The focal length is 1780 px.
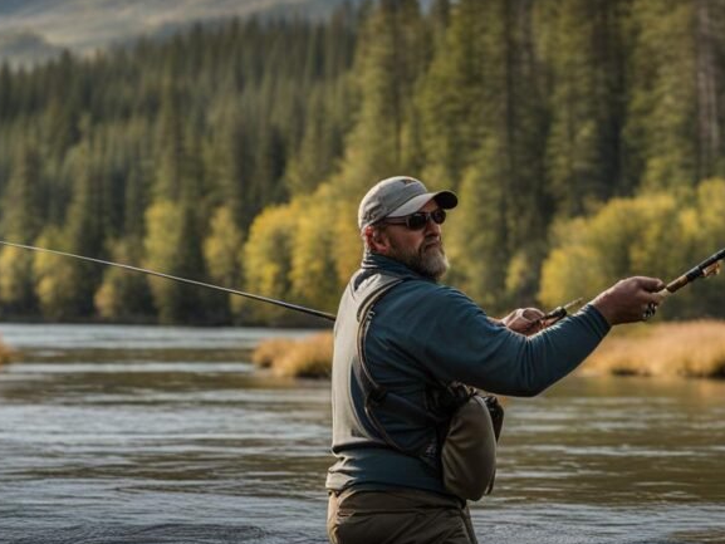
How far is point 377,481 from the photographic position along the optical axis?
818 centimetres

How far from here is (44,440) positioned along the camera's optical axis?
19.1 metres

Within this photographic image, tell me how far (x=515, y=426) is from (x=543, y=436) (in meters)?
2.09

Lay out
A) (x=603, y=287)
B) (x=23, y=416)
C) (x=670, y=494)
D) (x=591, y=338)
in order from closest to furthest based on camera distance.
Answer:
(x=591, y=338) < (x=670, y=494) < (x=23, y=416) < (x=603, y=287)

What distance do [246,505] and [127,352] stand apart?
131ft

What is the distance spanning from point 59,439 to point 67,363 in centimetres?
2271

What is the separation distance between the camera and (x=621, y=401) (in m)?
27.9

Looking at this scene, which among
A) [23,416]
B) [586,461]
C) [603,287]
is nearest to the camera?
[586,461]

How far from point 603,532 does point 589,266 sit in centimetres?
5700

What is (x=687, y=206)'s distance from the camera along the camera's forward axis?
75.5 m

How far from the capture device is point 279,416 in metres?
24.0

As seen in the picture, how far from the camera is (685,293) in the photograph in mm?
66596

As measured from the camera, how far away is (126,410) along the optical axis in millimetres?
24952

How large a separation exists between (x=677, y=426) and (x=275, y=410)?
6194 mm

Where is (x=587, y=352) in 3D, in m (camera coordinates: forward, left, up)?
(7.47, -0.95, -0.34)

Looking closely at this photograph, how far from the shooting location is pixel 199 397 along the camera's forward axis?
28530 mm

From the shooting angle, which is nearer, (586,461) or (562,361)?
(562,361)

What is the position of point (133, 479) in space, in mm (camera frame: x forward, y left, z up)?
(14924, 1911, -1734)

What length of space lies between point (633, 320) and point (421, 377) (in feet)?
3.32

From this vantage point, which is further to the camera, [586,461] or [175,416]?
[175,416]

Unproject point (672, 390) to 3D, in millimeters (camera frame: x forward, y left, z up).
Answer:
(31644, -5540, -2109)

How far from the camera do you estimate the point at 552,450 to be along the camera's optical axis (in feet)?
60.8

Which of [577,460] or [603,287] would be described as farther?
[603,287]
